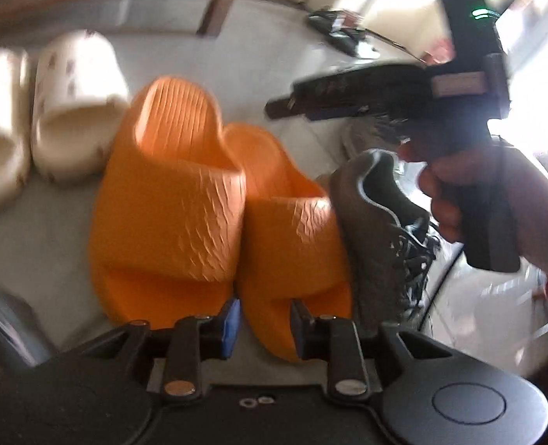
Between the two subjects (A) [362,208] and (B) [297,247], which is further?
(A) [362,208]

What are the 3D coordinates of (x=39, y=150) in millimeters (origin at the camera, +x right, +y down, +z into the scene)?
(-180, -59, 165)

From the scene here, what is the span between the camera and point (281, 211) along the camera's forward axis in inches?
7.28

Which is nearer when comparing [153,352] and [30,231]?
[153,352]

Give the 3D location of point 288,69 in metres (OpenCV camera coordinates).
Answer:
(0.028, -0.282, 0.480)

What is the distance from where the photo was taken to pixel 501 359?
374mm

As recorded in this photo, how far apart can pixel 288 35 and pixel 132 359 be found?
73.5 cm

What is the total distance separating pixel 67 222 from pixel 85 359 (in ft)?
0.55

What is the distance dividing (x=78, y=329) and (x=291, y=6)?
113.2cm

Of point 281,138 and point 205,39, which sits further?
point 205,39

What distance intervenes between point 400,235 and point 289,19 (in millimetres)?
797

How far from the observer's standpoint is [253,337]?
20.6cm

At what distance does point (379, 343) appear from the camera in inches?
3.32

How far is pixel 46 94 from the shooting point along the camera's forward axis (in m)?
0.15

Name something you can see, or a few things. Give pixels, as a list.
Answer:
- blown-out window (536,99)

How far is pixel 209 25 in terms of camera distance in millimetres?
401

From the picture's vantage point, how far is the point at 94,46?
19.1cm

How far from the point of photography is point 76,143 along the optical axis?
0.609 feet
